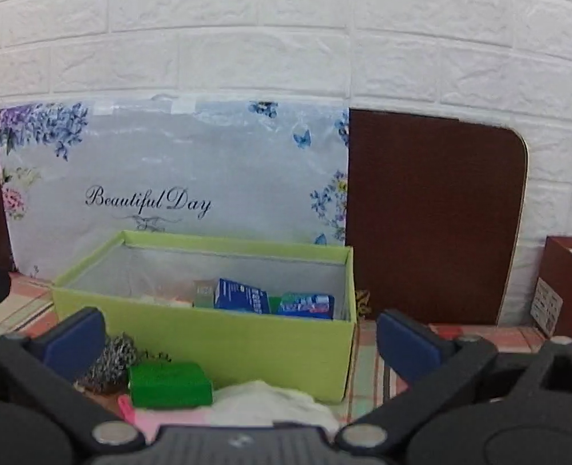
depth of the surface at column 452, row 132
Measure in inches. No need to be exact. Looks like 17 in.
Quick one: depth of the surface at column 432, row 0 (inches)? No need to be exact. Roughly 16 in from the viewpoint.
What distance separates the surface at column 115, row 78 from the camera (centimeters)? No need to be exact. 48 cm or so.
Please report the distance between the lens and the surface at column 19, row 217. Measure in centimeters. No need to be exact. Roughly 53 cm.
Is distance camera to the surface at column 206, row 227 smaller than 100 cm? Yes.
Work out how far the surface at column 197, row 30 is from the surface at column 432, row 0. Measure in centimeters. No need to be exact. Approximately 28 cm.
